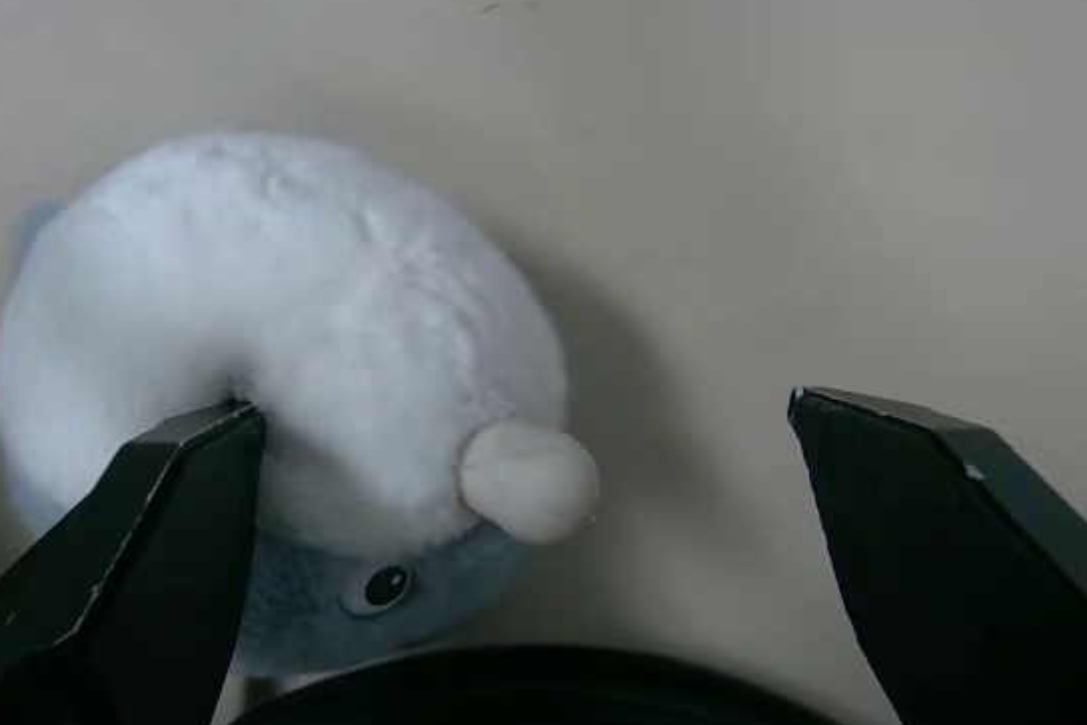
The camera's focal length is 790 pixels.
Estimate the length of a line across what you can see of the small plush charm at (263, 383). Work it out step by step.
True size ≈ 8.1 cm
Opposite edges: (124, 166), (426, 637)
Apparent size = √((426 - 124)² + (637 - 166)²) = 560 px
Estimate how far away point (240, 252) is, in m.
0.098
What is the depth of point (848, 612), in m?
0.090
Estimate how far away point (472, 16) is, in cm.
17.7
